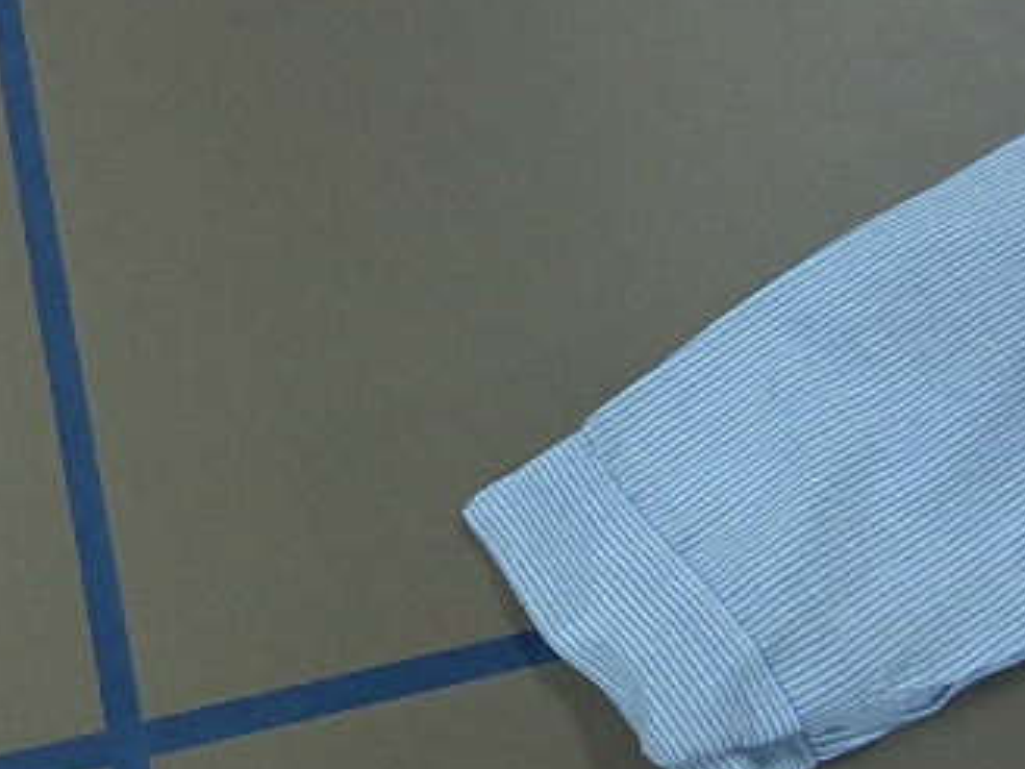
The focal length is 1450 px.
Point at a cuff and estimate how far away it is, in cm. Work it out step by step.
Location: (601, 583)
Edges: (588, 677), (702, 584)
Size in the image = sqrt((702 - 588)^2 + (677 - 584)^2) = 147 px
Actual size ≈ 4.1 cm
Depth = focal length * actual size / size in the image = 1450 * 4.1 / 147 = 40.4 cm
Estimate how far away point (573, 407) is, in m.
0.43
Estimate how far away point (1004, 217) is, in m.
0.45
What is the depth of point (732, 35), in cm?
47.9
